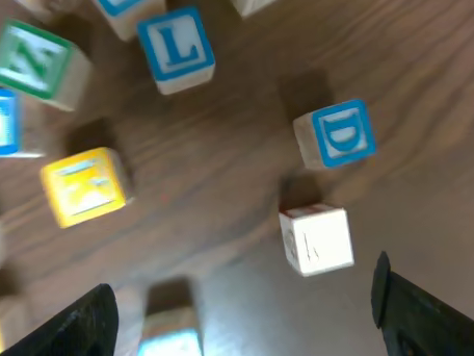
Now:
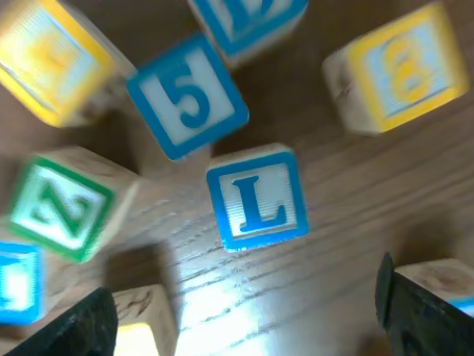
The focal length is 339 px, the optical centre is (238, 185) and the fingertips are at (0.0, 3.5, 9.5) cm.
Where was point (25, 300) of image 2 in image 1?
[7, 137]
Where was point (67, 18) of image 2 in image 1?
out of view
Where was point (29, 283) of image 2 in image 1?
[9, 123]
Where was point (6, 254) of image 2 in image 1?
out of view
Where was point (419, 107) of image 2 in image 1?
out of view
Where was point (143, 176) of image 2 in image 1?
[92, 59]
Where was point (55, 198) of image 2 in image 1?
[26, 50]
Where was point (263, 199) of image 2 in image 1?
[180, 43]
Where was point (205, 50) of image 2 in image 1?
out of view
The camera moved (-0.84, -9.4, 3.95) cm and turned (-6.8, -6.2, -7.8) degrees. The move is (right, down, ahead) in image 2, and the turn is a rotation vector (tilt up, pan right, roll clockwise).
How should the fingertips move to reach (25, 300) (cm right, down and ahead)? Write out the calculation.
In image 1: (7, 137)
Lens distortion: small
Without the rotation = (7, 137) rotated by (6.8, 6.2, 7.8) degrees = (62, 72)
Shift in y = 72 - 300 = -228 px
Pixels from centre = 72 - 185 = -113 px
Depth = (focal length × move down - pixels from centre × move ahead) / shift = (339 × (-9.4) - (-113) × 3.95) / (-228) = (-3186.6 - (-446.35)) / (-228) = -2740.25 / (-228) = 12.0 cm
Right of the camera ≈ -7.7 cm
Down from the camera ≈ 4.1 cm
From the fingertips = (right, down, depth) - fingertips = (-7.7, 4.1, 12.0) - (0.0, 3.5, 9.5) = (-7.7, 0.6, 2.5) cm
If I closed now, would that point be between the fingertips? no
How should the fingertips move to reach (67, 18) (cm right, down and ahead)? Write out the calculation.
In image 1: out of view, so can't triangulate
Depth ≈ 10.2 cm
Right of the camera = (x - centre x) × depth / focal length = (67 - 238) × 10.2 / 339 = -5.1 cm
Down from the camera = (y - centre y) × depth / focal length = (18 - 185) × 10.2 / 339 = -5.0 cm
From the fingertips = (right, down, depth) - fingertips = (-5.1, -5.0, 10.2) - (0.0, 3.5, 9.5) = (-5.1, -8.5, 0.7) cm
If I closed now, would that point be between the fingertips? no
